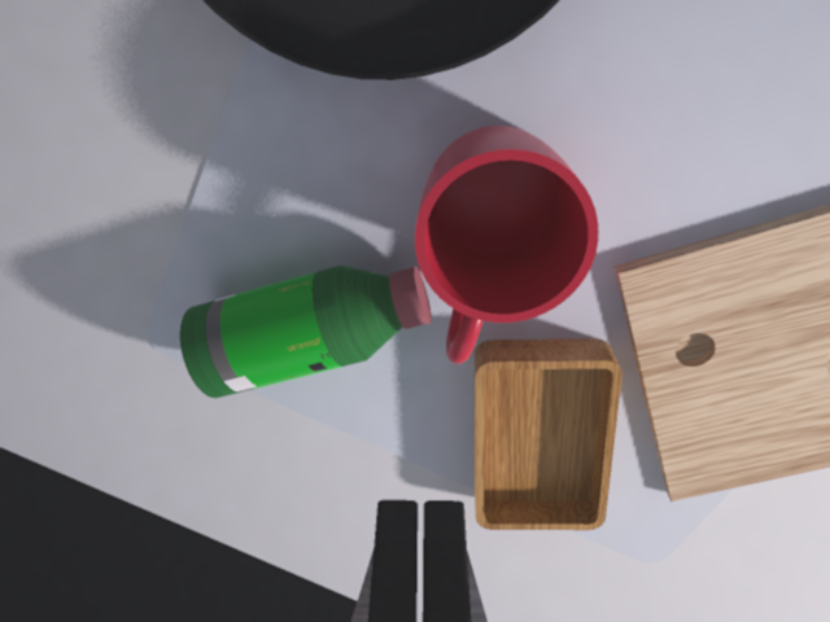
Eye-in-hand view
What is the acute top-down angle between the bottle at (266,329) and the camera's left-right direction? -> 17 deg
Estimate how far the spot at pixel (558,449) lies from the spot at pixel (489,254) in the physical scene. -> 13.4 cm
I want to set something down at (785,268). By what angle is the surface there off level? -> 0 deg
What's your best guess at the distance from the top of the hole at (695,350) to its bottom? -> 0.7 cm
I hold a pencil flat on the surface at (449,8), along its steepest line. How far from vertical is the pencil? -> 90 deg
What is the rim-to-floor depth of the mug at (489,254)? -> 6.8 cm
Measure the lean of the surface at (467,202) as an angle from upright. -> 90 deg
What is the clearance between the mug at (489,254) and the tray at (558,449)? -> 2.1 cm
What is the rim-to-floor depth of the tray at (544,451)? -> 2.0 cm
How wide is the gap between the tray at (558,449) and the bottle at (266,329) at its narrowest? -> 3.9 cm
